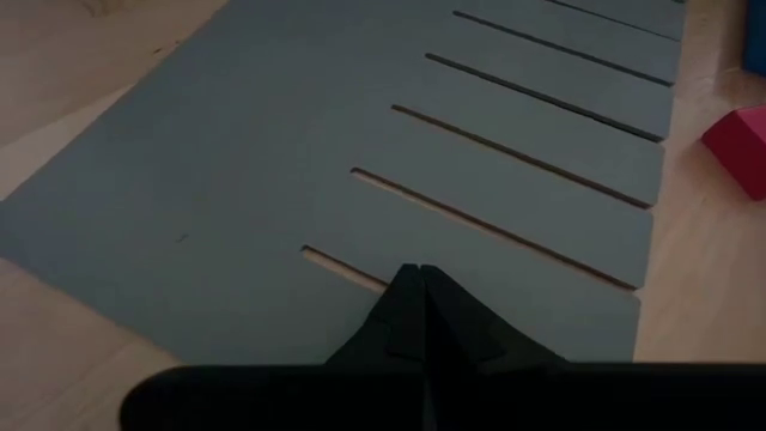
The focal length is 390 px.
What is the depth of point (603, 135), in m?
0.136
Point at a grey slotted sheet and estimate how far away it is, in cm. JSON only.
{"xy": [163, 220], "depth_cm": 11.1}
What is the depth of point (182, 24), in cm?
15.0
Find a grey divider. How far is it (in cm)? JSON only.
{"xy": [591, 150], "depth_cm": 13.2}
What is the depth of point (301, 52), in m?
0.146
